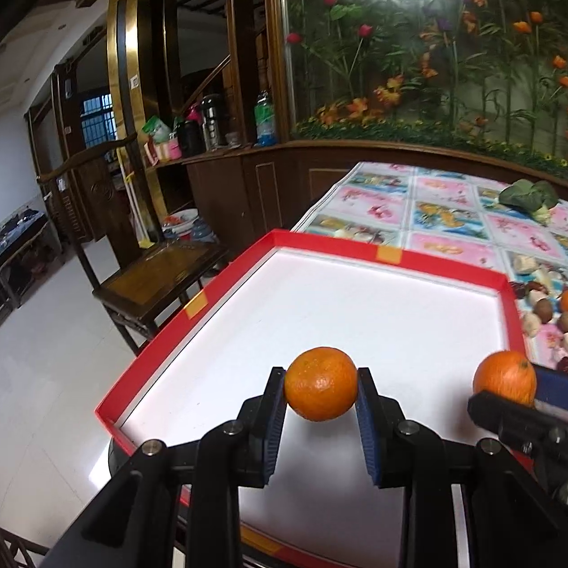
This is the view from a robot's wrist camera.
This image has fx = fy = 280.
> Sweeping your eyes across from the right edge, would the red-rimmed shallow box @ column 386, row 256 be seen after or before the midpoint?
before
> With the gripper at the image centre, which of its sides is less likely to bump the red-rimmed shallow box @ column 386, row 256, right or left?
left
